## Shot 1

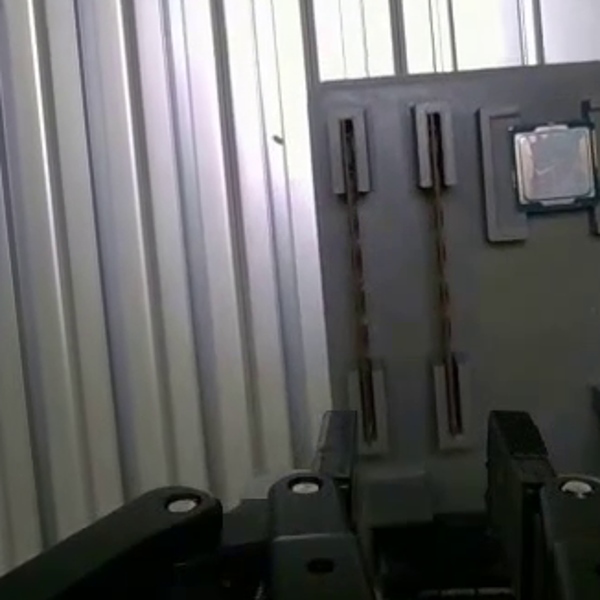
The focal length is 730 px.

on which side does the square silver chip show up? right
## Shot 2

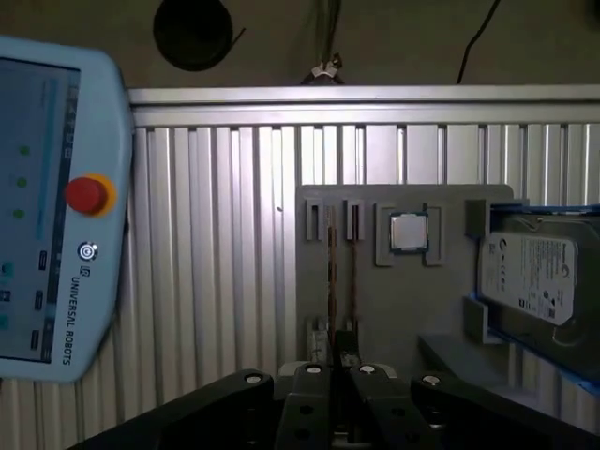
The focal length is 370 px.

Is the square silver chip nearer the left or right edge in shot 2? right
